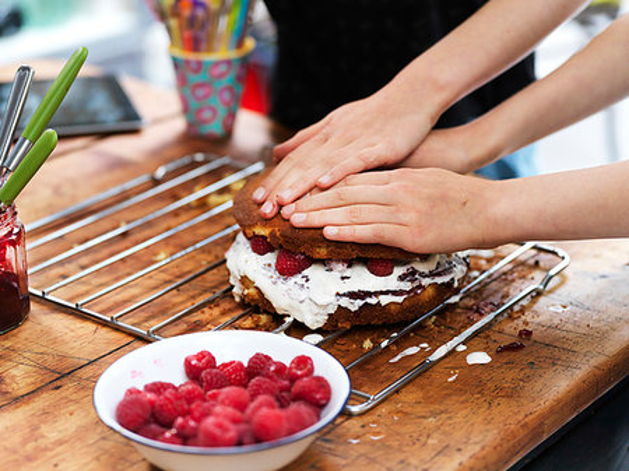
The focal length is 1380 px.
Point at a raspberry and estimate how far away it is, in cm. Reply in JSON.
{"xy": [312, 390], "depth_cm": 92.5}
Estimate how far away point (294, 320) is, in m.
1.112
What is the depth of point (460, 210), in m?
1.077
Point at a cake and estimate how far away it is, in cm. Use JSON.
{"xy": [333, 273], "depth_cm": 109.7}
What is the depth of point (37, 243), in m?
1.238
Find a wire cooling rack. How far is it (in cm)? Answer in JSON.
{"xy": [190, 288], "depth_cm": 116.3}
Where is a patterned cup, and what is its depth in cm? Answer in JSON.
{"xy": [211, 87], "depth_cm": 148.1}
